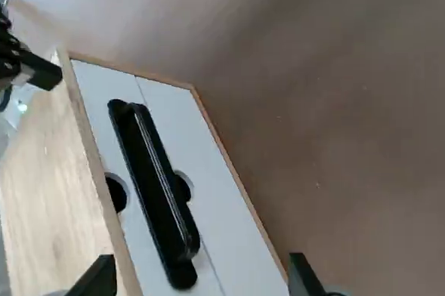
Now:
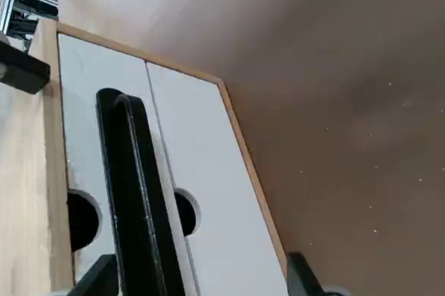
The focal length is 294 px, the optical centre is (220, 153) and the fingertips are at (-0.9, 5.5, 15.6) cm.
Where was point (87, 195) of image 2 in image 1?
[116, 178]
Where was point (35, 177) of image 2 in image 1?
[73, 167]
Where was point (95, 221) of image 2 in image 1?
[124, 195]
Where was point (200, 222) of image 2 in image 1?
[194, 193]
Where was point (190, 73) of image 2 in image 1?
[169, 83]
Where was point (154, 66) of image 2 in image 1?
[142, 79]
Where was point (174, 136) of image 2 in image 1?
[167, 133]
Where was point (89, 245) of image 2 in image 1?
[125, 209]
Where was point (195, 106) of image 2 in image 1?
[177, 108]
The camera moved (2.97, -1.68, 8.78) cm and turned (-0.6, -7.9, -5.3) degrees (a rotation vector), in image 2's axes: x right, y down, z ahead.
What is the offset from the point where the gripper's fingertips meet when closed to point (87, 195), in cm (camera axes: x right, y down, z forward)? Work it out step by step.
In image 1: (116, 178)
Lens distortion: small
Corrected for the turn = (116, 178) rotated by (0.6, 7.9, 5.3) degrees = (158, 167)
Shift in x = 158 - 87 = 71 px
Pixels from centre = 158 - 220 = -62 px
Depth = (focal length · move right - pixels from centre · move ahead) / shift = (294 · 2.97 - (-62) · 8.78) / 71 = (873.18 - (-544.36)) / 71 = 1417.54 / 71 = 20.0 cm
Right of the camera ≈ -9.2 cm
Down from the camera ≈ 2.9 cm
From the fingertips = (right, down, depth) - fingertips = (-9.2, 2.9, 20.0) - (-0.9, 5.5, 15.6) = (-8.3, -2.6, 4.4) cm
Between the fingers? no
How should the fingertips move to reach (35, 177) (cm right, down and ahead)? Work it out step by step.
In image 1: (73, 167)
Lens distortion: small
Corrected for the turn = (73, 167) rotated by (0.6, 7.9, 5.3) degrees = (120, 152)
Shift in x = 120 - 35 = 85 px
Pixels from centre = 120 - 220 = -100 px
Depth = (focal length · move right - pixels from centre · move ahead) / shift = (294 · 2.97 - (-100) · 8.78) / 85 = (873.18 - (-878)) / 85 = 1751.18 / 85 = 20.6 cm
Right of the camera ≈ -13.2 cm
Down from the camera ≈ 1.8 cm
From the fingertips = (right, down, depth) - fingertips = (-13.2, 1.8, 20.6) - (-0.9, 5.5, 15.6) = (-12.3, -3.7, 5.0) cm
Between the fingers? no
